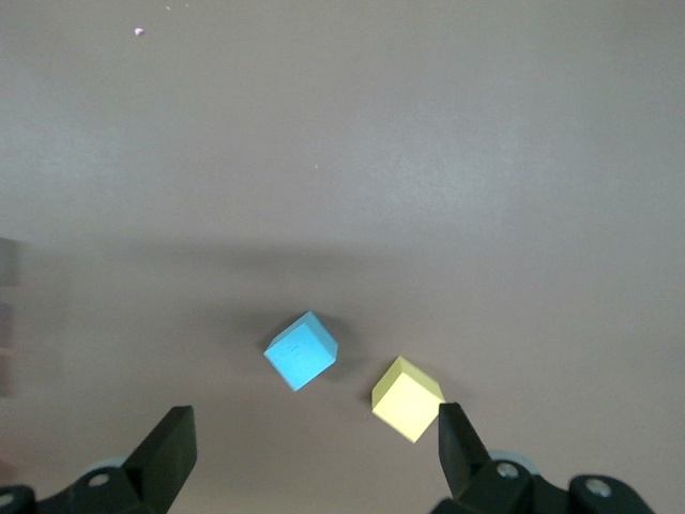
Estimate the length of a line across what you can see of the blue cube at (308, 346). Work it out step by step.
True size ≈ 7.8 cm
Endpoints: (277, 372), (328, 331)
Size in the image = √((328 - 277)² + (372 - 331)²) = 65 px
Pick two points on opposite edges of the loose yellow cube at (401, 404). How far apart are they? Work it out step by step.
True size ≈ 7.9 cm
Endpoints: (387, 424), (426, 374)
Size in the image = √((426 - 387)² + (424 - 374)²) = 63 px
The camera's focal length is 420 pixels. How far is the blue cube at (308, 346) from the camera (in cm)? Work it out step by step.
Depth = focal length · true size / size in the image = 420 · 7.8 / 65 = 50.4 cm
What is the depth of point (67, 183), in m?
0.527
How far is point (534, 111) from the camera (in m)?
0.484
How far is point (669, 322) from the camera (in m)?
0.504
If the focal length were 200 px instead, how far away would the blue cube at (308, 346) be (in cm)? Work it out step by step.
Depth = focal length · true size / size in the image = 200 · 7.8 / 65 = 24.0 cm
